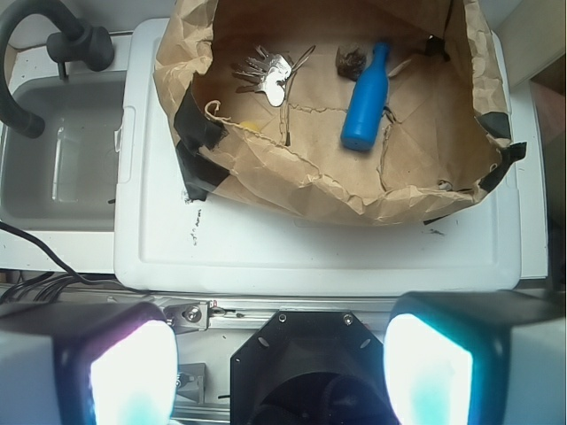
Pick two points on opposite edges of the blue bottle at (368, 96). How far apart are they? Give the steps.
True size ≈ 3.1 cm
Edge pixels: (352, 92), (384, 100)
Size in the image = √((384 - 352)² + (100 - 92)²) = 33 px
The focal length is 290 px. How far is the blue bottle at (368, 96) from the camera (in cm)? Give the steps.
Distance = focal length × true size / size in the image = 290 × 3.1 / 33 = 27.2 cm
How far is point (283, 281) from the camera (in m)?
0.275
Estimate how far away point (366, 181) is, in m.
0.285
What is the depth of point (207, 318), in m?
0.275
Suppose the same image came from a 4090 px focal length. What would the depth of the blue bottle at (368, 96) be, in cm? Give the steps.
Distance = focal length × true size / size in the image = 4090 × 3.1 / 33 = 384.2 cm
